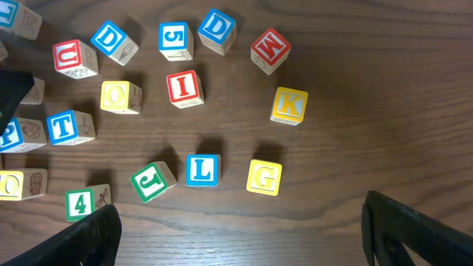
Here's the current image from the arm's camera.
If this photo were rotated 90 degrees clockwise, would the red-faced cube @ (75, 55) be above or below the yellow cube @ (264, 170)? above
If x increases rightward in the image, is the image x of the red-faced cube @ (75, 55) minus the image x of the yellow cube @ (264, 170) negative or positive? negative
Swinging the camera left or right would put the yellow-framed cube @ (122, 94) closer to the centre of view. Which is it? left
